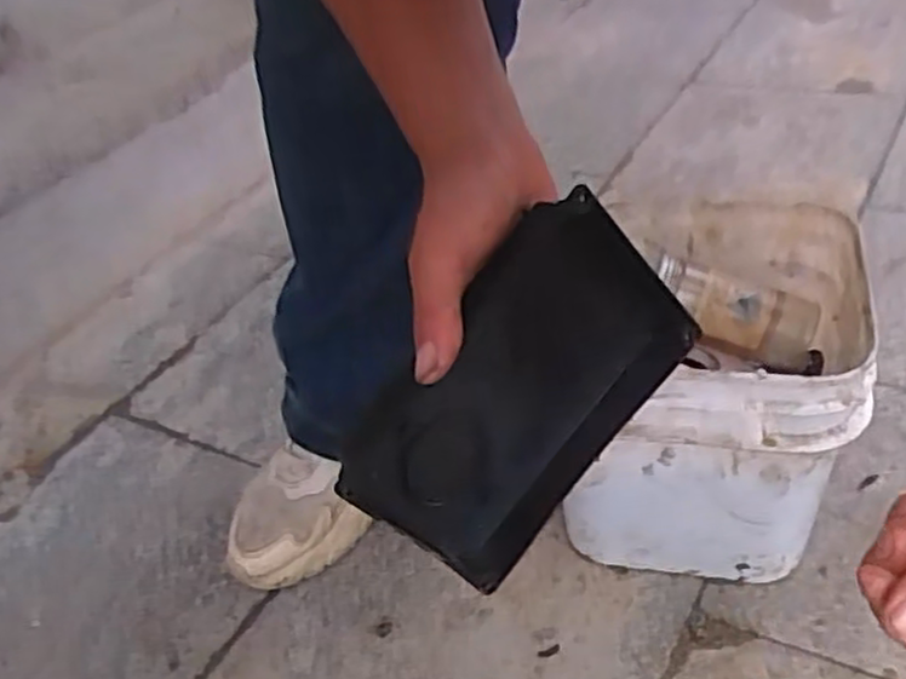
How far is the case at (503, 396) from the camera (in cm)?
38.8
